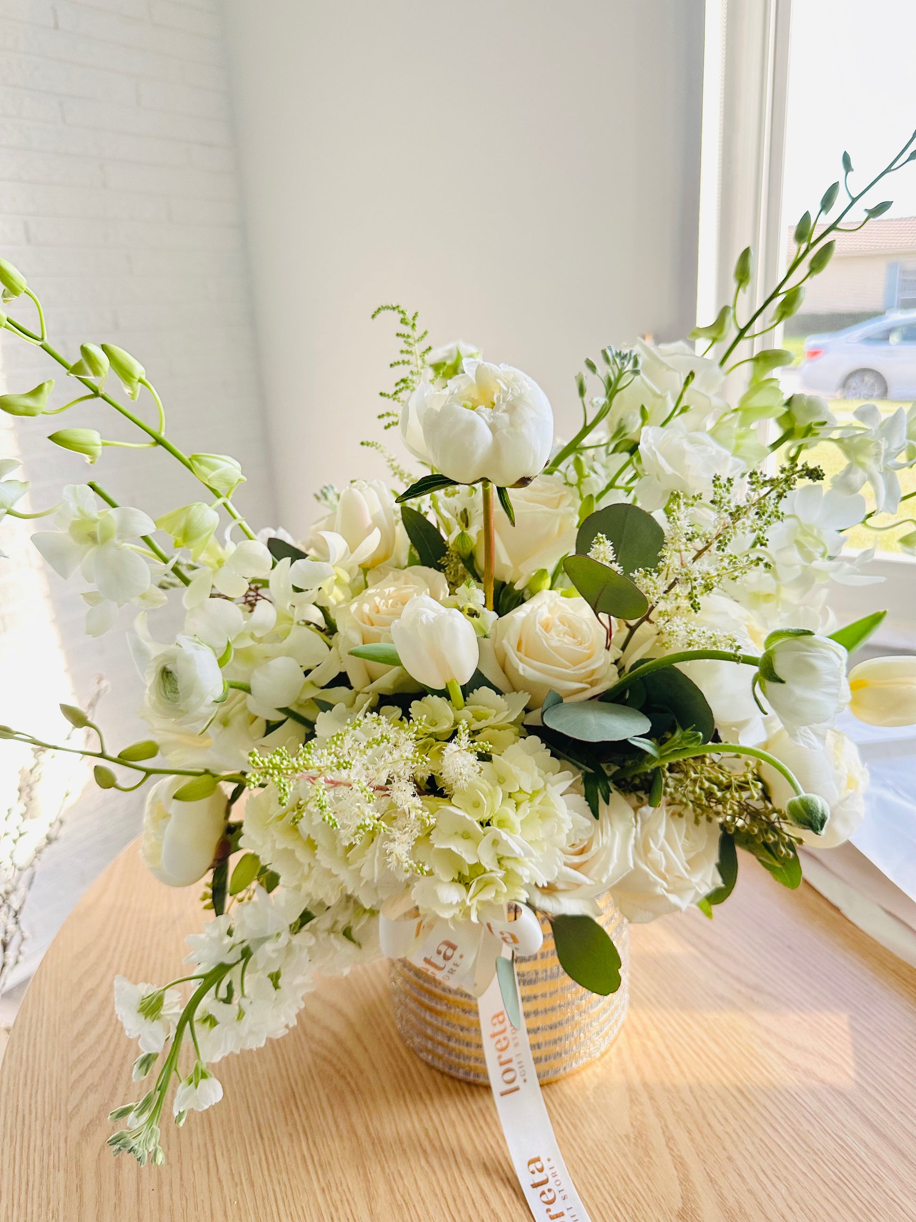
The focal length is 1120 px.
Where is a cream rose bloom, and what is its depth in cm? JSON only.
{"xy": [380, 619], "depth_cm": 60.3}
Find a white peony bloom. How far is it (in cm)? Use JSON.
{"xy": [481, 425], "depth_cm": 54.4}
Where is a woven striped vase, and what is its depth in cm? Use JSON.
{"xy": [542, 1003], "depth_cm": 67.0}
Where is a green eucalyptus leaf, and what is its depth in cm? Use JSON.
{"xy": [595, 721], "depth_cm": 55.6}
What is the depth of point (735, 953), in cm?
82.2
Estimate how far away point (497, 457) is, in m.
0.55
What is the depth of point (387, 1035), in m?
0.76
